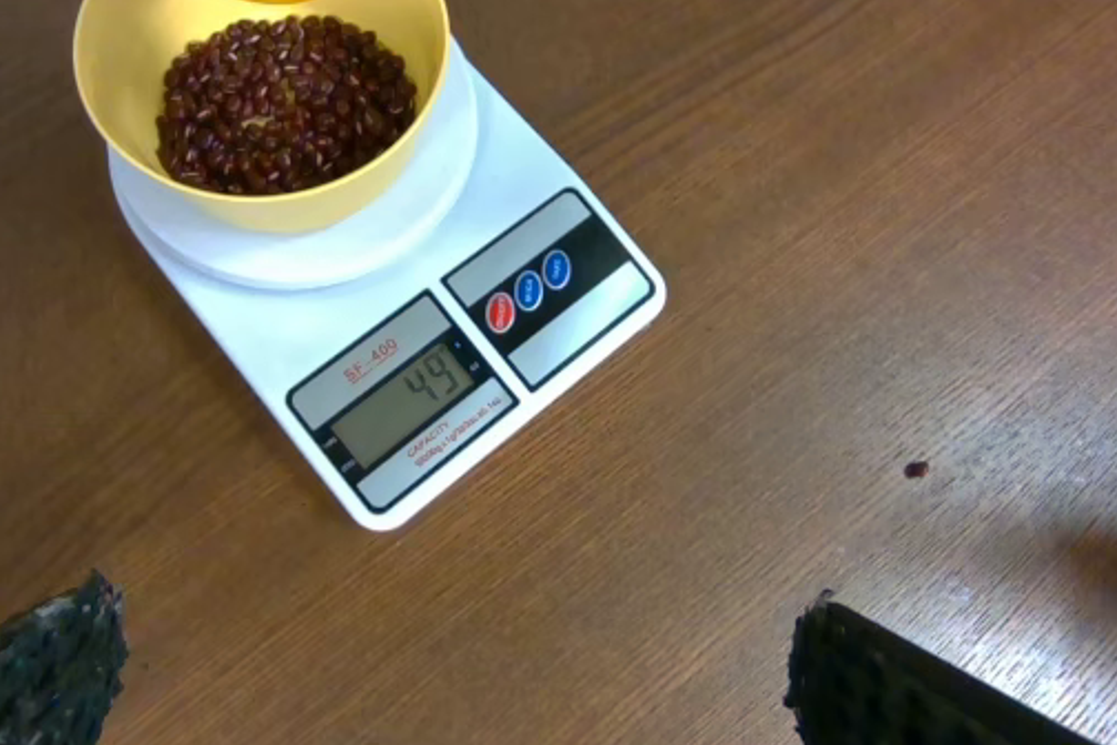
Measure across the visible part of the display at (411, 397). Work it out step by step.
Real span ≈ 5.2 cm
Opposite edges: (347, 447), (458, 362)
Apparent span = √((458 − 347)² + (447 − 362)²) = 140 px
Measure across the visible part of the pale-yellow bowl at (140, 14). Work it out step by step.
Real span ≈ 11.3 cm
Opposite edges: (85, 106), (431, 106)
Apparent span = 431 − 85 = 346 px
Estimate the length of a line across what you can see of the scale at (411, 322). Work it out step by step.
Real span ≈ 15.1 cm
Opposite edges: (231, 357), (527, 123)
Apparent span = √((527 − 231)² + (357 − 123)²) = 377 px
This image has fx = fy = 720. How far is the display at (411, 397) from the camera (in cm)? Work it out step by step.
Depth = focal length × real span / apparent span = 720 × 5.2 / 140 = 26.7 cm
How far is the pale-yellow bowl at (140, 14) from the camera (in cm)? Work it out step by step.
Depth = focal length × real span / apparent span = 720 × 11.3 / 346 = 23.5 cm
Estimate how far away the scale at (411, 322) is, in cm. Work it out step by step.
Depth = focal length × real span / apparent span = 720 × 15.1 / 377 = 28.8 cm
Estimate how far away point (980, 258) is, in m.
0.316
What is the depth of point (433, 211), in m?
0.273
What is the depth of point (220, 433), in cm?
27.8
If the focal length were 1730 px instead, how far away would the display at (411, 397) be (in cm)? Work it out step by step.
Depth = focal length × real span / apparent span = 1730 × 5.2 / 140 = 64.3 cm
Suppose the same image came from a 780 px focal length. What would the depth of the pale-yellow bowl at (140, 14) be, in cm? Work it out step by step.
Depth = focal length × real span / apparent span = 780 × 11.3 / 346 = 25.5 cm
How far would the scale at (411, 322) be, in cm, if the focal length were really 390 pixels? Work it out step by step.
Depth = focal length × real span / apparent span = 390 × 15.1 / 377 = 15.6 cm
